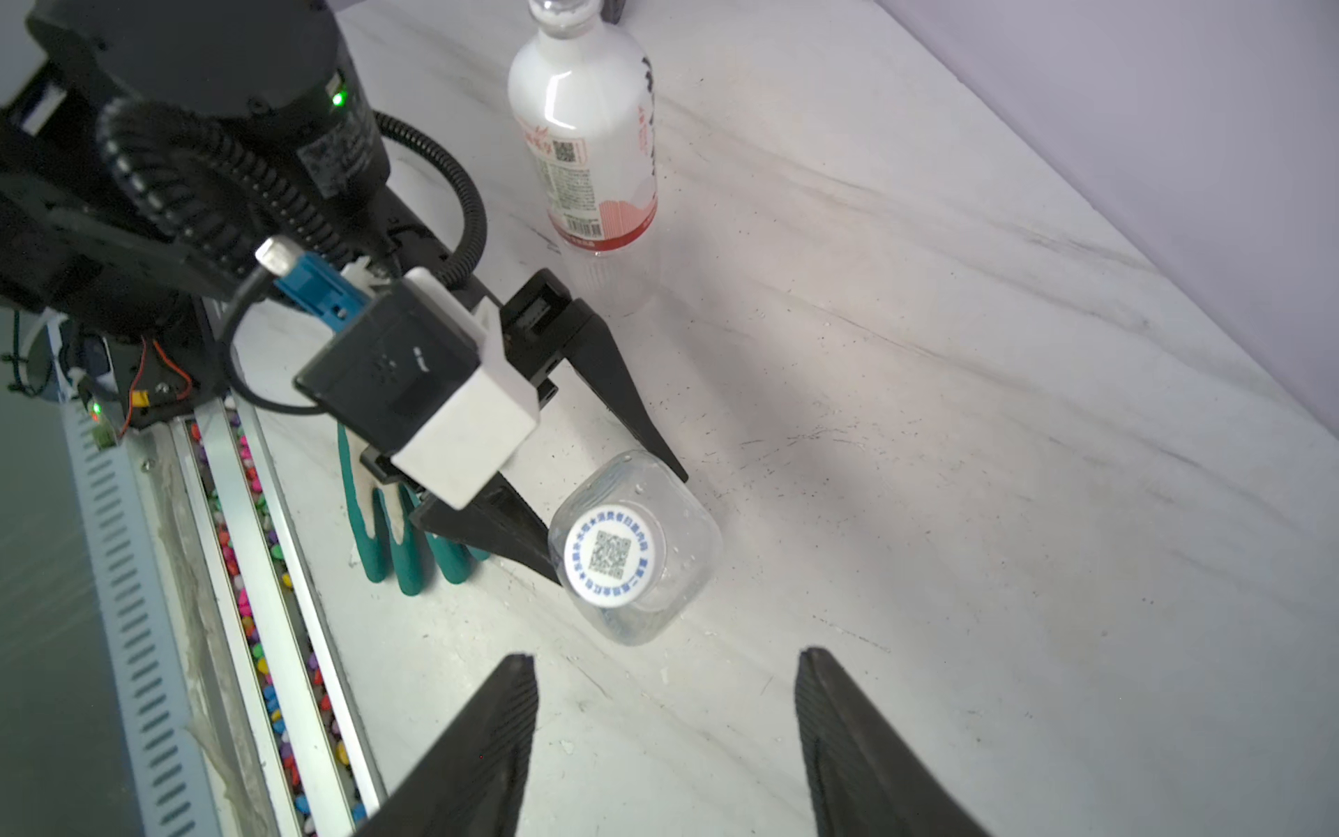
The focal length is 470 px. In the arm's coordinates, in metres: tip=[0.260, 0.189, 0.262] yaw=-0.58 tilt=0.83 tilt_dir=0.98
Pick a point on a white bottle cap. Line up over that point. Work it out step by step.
White bottle cap: pixel (611, 562)
Spot straight below the gripper: (658, 623)
Error right in the image: about -0.016 m
Error up in the image: about 0.024 m
Image right, in the arm's axes = (cos(yaw), sin(yaw)) = (cos(-0.58), sin(-0.58)) = (0.836, -0.548)
Image up, in the arm's axes = (-sin(yaw), cos(yaw)) = (0.548, 0.836)
Move = error right * image right + error up * image up = -0.016 * (0.836, -0.548) + 0.024 * (0.548, 0.836) = (0.000, 0.029) m
Goal = tip + move = (0.260, 0.189) + (0.000, 0.029) = (0.260, 0.218) m
Distance to move = sqrt(0.000^2 + 0.029^2) = 0.029 m
Lined up already (within 0.02 m)? 0.029 >= 0.02, so no
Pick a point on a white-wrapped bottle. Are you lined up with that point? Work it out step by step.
White-wrapped bottle: pixel (579, 82)
Spot straight below the gripper: (658, 623)
Error right in the image: about -0.042 m
Error up in the image: about 0.222 m
Image right, in the arm's axes = (cos(yaw), sin(yaw)) = (cos(-0.58), sin(-0.58)) = (0.836, -0.548)
Image up, in the arm's axes = (-sin(yaw), cos(yaw)) = (0.548, 0.836)
Move = error right * image right + error up * image up = -0.042 * (0.836, -0.548) + 0.222 * (0.548, 0.836) = (0.087, 0.209) m
Goal = tip + move = (0.260, 0.189) + (0.087, 0.209) = (0.347, 0.398) m
Distance to move = sqrt(0.087^2 + 0.209^2) = 0.226 m
Lined up (within 0.02 m)? 0.226 >= 0.02, so no
